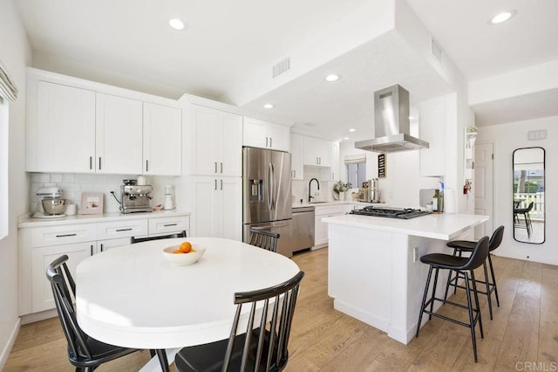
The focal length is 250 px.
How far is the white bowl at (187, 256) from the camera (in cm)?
137.6
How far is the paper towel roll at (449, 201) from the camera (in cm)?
302.0
